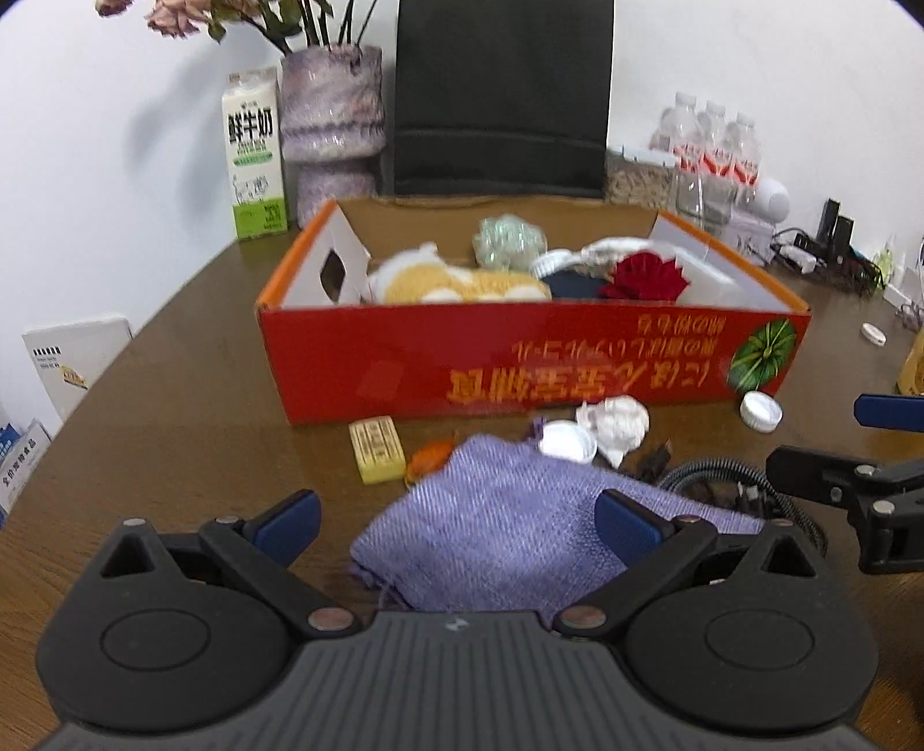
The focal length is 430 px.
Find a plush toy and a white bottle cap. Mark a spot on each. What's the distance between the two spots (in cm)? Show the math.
Plush toy: at (457, 286), depth ≈ 23.6 cm
White bottle cap: at (567, 442), depth ≈ 20.6 cm
Difference across the image ≈ 9.9 cm
Depth difference = 23.6 - 20.6 = 3.0 cm
Total distance = √(difference across the image² + depth difference²) = √(9.9² + 3.0²) = 10.3 cm
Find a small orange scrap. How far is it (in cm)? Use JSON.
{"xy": [431, 455], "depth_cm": 19.8}
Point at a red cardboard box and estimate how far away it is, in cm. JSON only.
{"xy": [532, 359], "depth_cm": 20.9}
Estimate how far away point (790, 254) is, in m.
0.530
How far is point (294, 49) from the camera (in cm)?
37.5
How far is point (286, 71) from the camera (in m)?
0.382
